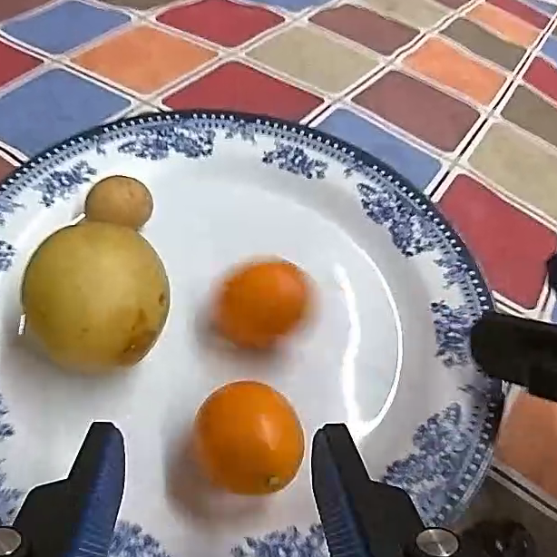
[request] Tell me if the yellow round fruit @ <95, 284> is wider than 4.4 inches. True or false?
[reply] False.
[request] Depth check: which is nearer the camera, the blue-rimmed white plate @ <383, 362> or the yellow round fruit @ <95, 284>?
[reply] yellow round fruit
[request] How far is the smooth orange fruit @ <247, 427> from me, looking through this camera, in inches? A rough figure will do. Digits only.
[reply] 6
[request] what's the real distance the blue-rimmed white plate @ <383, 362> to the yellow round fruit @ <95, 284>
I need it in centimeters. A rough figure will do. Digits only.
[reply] 11
